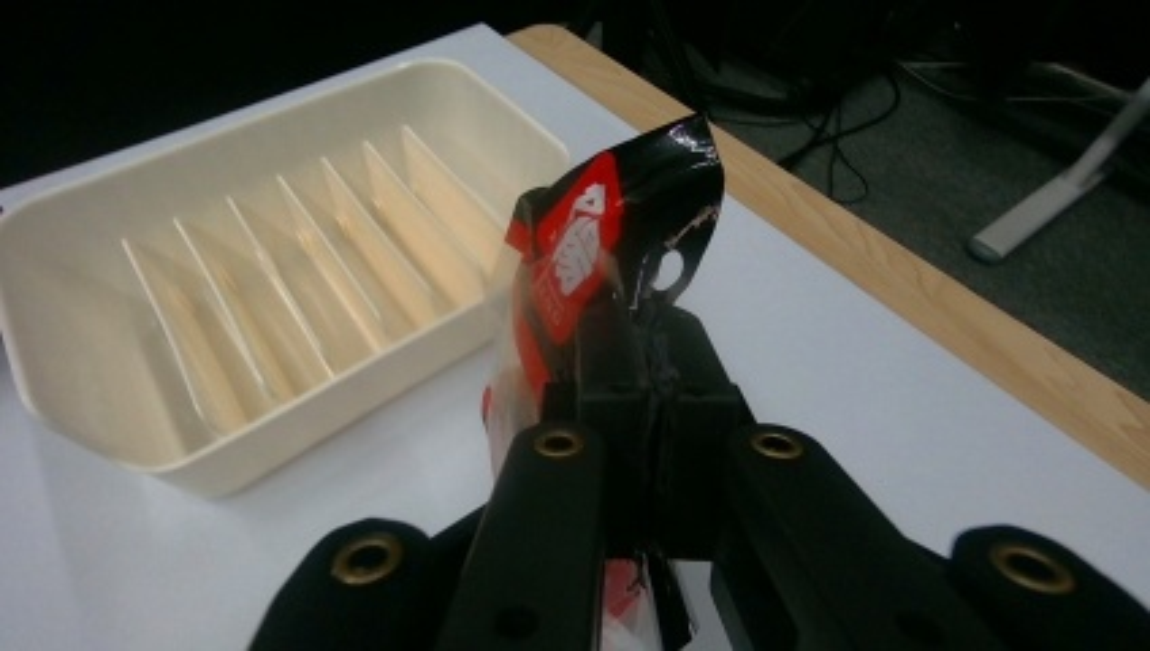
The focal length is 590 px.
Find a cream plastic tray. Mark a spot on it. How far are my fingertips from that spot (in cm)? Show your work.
Where the fingertips would meet: pixel (620, 359), depth ≈ 11.2 cm
Cream plastic tray: pixel (250, 280), depth ≈ 34.3 cm
Ahead = object depth − fingertip depth = 34.3 − 11.2 = 23.1 cm
Right of the fingertips ≈ -19.7 cm
Down from the fingertips ≈ -3.2 cm
Straight-line distance = √(ahead² + right² + down²) = √(23.1² + (-19.7)² + (-3.2)²) = 30.5 cm
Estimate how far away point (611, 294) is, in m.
0.117
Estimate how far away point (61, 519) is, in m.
0.266
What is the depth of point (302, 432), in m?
0.265
